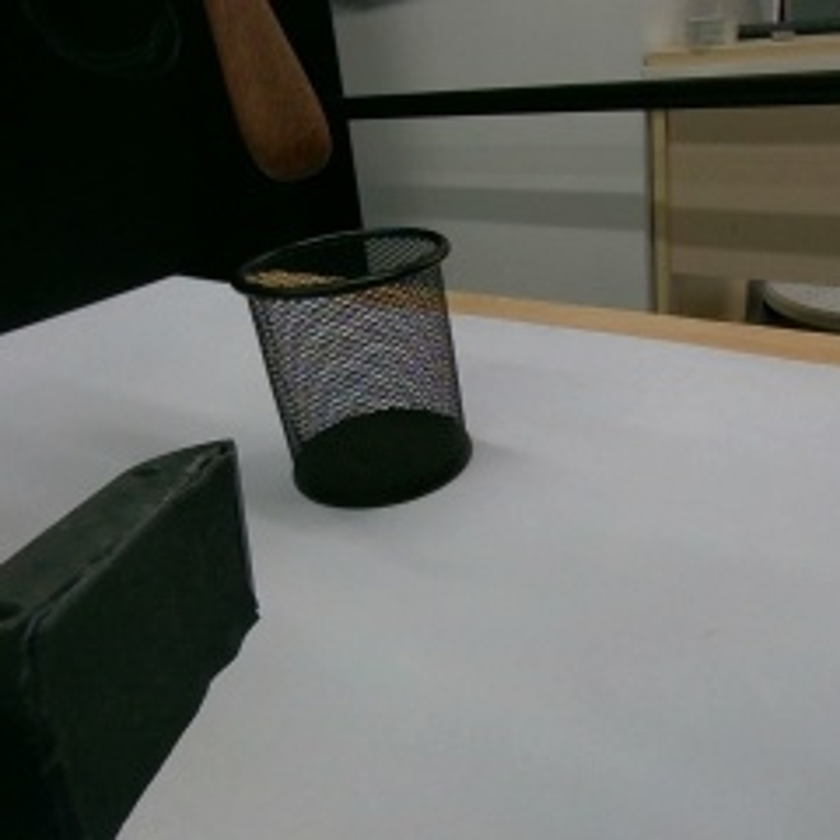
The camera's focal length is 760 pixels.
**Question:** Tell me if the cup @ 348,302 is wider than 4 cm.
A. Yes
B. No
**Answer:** A. Yes

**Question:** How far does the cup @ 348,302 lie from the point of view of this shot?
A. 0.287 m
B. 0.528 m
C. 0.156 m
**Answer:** A. 0.287 m

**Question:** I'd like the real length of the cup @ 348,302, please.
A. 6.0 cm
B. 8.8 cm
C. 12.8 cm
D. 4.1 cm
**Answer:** C. 12.8 cm

